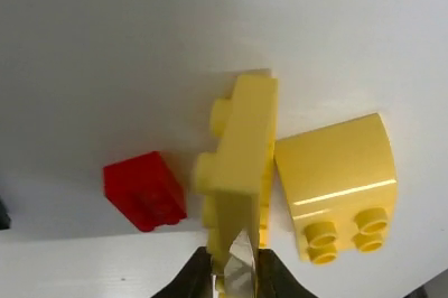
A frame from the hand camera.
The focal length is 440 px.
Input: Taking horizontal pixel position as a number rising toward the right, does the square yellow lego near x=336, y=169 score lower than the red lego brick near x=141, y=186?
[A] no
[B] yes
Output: A
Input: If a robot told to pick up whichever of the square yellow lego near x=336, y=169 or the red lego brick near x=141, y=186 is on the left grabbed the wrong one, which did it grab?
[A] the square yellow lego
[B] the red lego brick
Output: A
